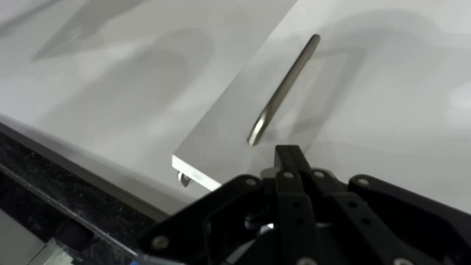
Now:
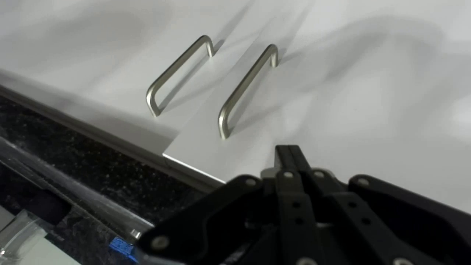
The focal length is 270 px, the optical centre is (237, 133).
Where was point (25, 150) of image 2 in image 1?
[84, 219]
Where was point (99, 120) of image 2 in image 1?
[138, 190]
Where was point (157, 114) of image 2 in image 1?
[185, 187]
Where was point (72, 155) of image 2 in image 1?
[122, 225]
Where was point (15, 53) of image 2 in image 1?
[61, 119]
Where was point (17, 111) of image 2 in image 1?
[72, 182]
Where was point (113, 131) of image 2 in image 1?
[150, 201]
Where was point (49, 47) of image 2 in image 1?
[89, 114]
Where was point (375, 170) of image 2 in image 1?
hidden
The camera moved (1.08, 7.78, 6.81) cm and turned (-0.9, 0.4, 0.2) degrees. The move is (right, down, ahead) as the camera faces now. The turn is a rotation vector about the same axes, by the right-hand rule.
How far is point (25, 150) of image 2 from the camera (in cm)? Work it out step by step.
Same point in image 1: (84, 219)
Lens distortion: small
With the camera's turn undone = (84, 219) rotated by (0.9, -0.4, -0.2) degrees = (83, 215)
Shift in y = 215 − 150 = 65 px
Pixels from centre = 215 − 133 = 82 px
Depth = (focal length × move down − pixels from centre × move ahead) / shift = (270 × 7.78 − 82 × 6.81) / 65 = (2100.6 − 558.42) / 65 = 1542.18 / 65 = 23.7 cm
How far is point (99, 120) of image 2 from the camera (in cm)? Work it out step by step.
Same point in image 1: (138, 190)
Lens distortion: small
With the camera's turn undone = (138, 190) rotated by (0.9, -0.4, -0.2) degrees = (136, 186)
Shift in y = 186 − 120 = 66 px
Pixels from centre = 186 − 133 = 53 px
Depth = (focal length × move down − pixels from centre × move ahead) / shift = (270 × 7.78 − 53 × 6.81) / 66 = (2100.6 − 360.93) / 66 = 1739.67 / 66 = 26.4 cm
